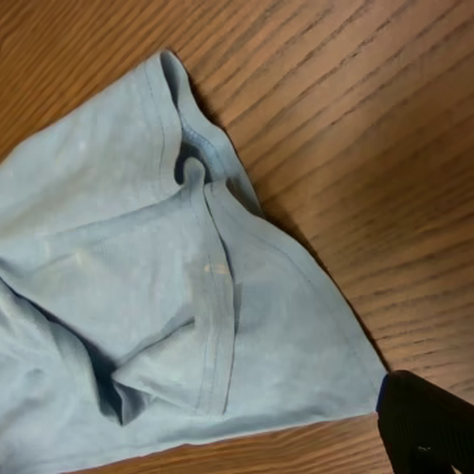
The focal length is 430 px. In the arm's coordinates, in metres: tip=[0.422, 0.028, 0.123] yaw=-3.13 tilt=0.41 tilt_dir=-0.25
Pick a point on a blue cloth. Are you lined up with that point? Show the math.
Blue cloth: at (145, 321)
Spot straight below the gripper: (280, 231)
Gap right in the image ≈ -0.072 m
Gap up in the image ≈ -0.062 m
Image right, in the arm's axes = (cos(yaw), sin(yaw)) = (cos(-3.13), sin(-3.13)) = (-1.000, -0.012)
Image up, in the arm's axes = (-sin(yaw), cos(yaw)) = (0.012, -1.000)
Move = gap right · image right + gap up · image up = -0.072 · (-1.000, -0.012) + (-0.062) · (0.012, -1.000) = (0.071, 0.063) m
New position = tip + move = (0.422, 0.028) + (0.071, 0.063) = (0.493, 0.091) m
Distance to move = √(0.071² + 0.063²) = 0.095 m
Lined up (within 0.02 m)? 0.095 ≥ 0.02, so no
